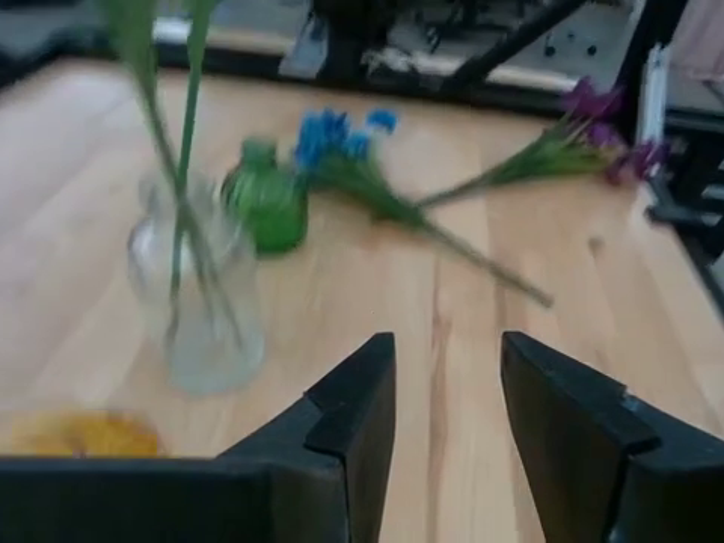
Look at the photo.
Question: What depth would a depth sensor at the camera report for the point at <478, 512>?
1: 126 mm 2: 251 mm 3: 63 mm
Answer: 2

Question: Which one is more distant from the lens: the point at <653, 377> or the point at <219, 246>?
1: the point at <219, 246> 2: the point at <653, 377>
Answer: 2

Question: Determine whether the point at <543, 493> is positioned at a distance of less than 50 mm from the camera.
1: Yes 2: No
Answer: 2

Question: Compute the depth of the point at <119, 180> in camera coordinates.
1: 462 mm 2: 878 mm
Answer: 1

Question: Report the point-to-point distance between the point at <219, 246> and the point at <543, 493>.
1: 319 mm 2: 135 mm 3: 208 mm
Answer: 3

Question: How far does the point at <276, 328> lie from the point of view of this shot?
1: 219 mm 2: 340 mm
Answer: 2

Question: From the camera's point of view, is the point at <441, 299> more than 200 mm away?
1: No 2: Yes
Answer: 2

